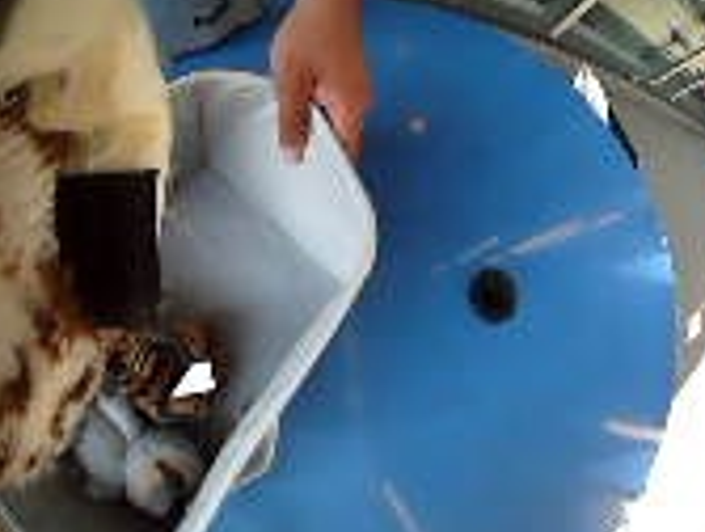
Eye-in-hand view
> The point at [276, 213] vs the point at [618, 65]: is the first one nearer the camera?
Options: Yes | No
Yes
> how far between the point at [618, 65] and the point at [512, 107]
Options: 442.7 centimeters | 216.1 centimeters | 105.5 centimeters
216.1 centimeters
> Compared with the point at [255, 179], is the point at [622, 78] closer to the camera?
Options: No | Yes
No
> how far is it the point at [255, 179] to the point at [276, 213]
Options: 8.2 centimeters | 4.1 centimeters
4.1 centimeters
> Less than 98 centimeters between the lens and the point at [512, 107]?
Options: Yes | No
Yes
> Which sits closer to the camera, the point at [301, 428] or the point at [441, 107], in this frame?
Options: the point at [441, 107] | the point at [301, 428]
the point at [301, 428]
